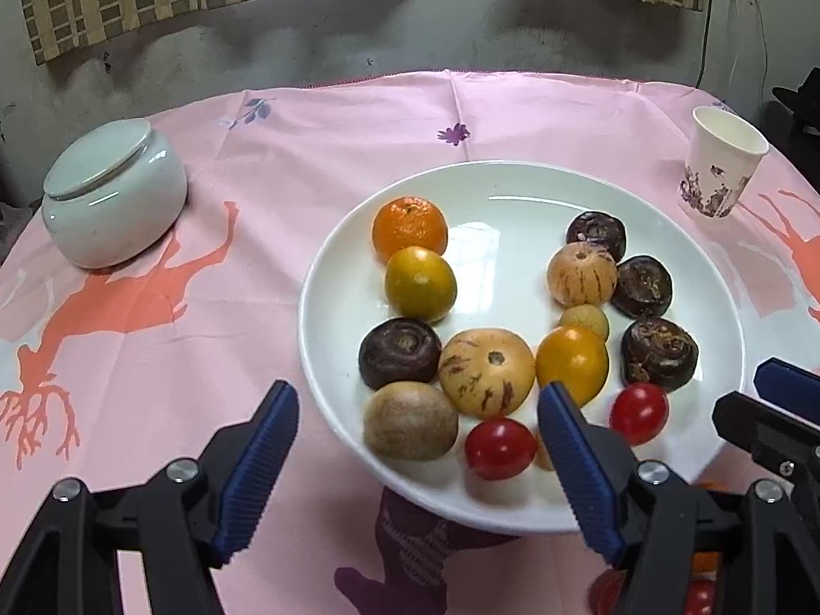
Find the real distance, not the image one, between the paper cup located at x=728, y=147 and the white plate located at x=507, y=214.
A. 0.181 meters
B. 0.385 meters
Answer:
A. 0.181 meters
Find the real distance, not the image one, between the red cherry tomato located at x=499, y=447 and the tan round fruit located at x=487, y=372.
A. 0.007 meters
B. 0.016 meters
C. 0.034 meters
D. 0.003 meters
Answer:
C. 0.034 meters
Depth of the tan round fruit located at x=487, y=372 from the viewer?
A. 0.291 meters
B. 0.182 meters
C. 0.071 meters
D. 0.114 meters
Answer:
B. 0.182 meters
